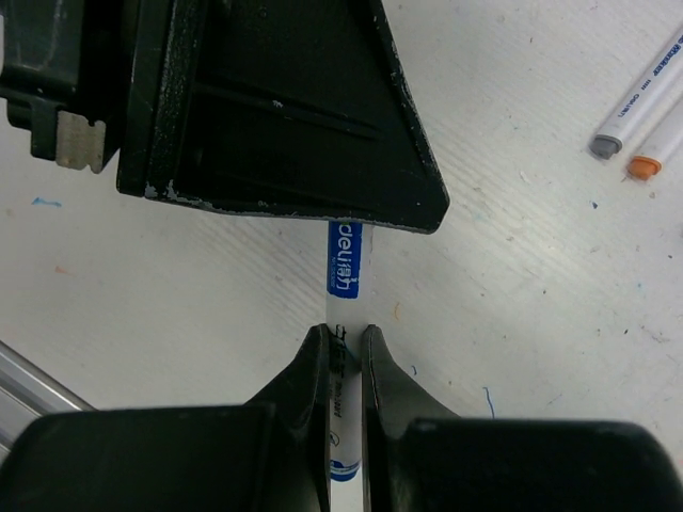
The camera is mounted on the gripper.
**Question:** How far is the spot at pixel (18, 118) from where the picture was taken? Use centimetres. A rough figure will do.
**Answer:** 7

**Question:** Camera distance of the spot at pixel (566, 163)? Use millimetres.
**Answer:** 202

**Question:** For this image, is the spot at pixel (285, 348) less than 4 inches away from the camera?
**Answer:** no

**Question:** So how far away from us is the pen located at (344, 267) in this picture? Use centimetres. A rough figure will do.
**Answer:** 13

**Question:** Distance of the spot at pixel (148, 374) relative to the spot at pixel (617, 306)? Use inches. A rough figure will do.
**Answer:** 10

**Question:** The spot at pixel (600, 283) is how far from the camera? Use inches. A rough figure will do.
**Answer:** 8

